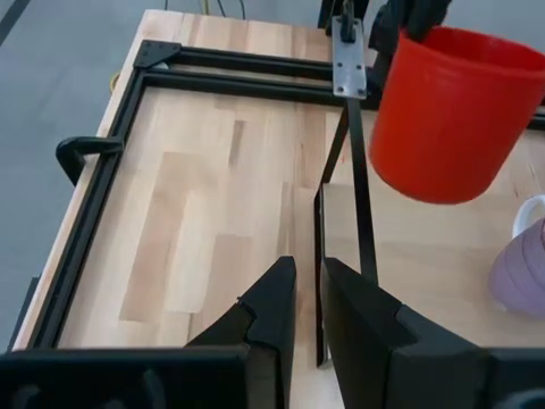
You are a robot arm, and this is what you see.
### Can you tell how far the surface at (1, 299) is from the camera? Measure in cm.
Its depth is about 121.4 cm.

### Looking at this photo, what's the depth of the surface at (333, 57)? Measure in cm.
It's roughly 58.4 cm from the lens.

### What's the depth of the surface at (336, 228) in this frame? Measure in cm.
Approximately 41.0 cm.

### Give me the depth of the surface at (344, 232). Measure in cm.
Somewhere near 40.8 cm.

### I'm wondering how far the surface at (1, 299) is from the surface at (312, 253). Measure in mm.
About 1249 mm, straight-line.

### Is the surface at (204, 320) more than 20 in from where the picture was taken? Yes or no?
no

